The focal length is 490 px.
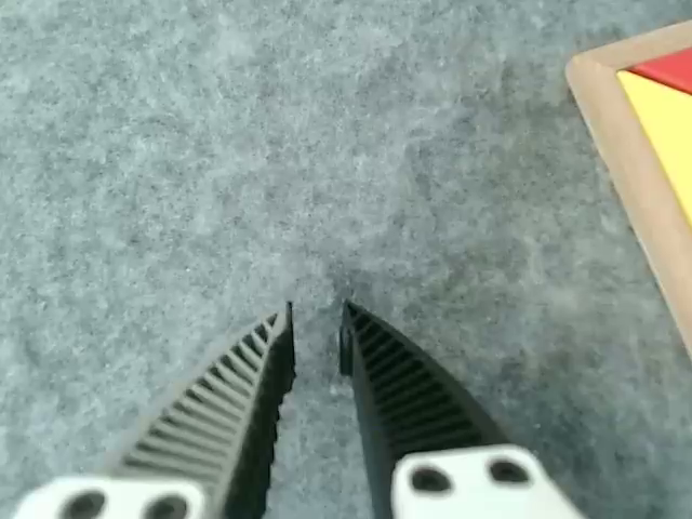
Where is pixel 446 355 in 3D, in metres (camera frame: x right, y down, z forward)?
(0.033, 0.030, 0.145)

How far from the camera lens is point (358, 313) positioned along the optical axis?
12.6cm

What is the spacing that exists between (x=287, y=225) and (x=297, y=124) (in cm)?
3.2

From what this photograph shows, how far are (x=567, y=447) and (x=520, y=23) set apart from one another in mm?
126

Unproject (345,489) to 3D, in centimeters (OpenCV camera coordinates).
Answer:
(0.3, 7.0, 14.6)

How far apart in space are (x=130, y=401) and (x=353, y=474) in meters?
0.071

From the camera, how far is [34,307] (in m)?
0.155

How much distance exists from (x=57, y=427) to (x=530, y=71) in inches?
7.10

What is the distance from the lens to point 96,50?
0.161 m

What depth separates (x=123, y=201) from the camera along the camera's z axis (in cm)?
15.6

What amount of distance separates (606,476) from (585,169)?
8.8cm

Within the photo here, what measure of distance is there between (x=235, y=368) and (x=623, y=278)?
0.112 meters

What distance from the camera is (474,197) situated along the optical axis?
148 millimetres

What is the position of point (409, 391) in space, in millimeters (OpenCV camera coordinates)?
(15, 28, 99)

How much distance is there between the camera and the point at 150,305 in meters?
0.153

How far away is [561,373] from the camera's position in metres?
0.142

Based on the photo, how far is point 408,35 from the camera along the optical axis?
0.153m

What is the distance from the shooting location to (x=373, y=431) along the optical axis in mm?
93
